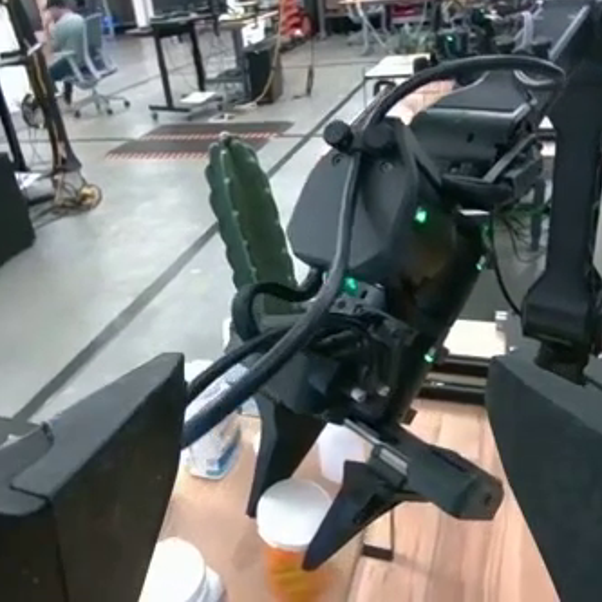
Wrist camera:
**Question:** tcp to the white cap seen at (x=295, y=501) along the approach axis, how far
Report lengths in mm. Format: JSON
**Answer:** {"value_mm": 190}

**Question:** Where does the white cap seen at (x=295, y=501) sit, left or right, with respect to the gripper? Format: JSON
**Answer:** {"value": "left"}

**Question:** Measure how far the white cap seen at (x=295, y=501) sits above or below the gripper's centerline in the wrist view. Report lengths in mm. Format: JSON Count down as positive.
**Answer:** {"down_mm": 190}

